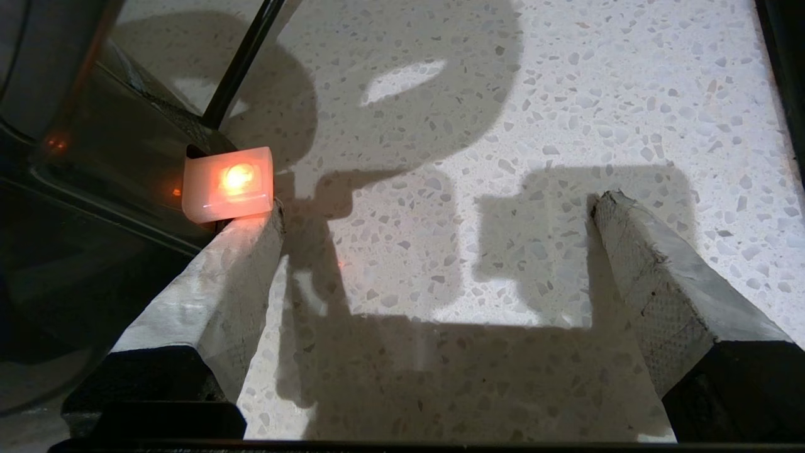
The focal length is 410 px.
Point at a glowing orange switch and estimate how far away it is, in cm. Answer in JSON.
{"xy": [241, 200], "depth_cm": 10.6}
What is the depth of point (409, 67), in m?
0.162
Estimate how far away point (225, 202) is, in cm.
10.5
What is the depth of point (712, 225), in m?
0.123
